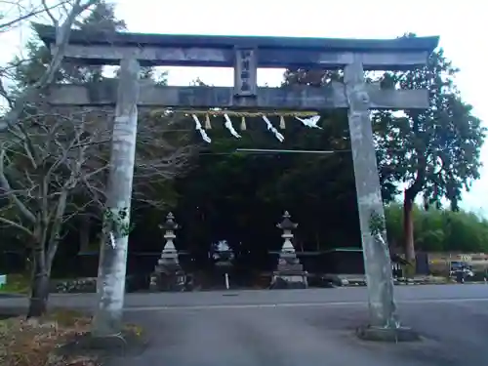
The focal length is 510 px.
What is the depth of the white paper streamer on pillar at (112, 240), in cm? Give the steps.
Edge pixels: (110, 231), (115, 248)
Physical size ≈ 28.7 cm
Apparent size = √((115 - 110)² + (248 - 231)²) = 18 px
Depth = focal length × physical size / apparent size = 510 × 28.7 / 18 = 813.2 cm
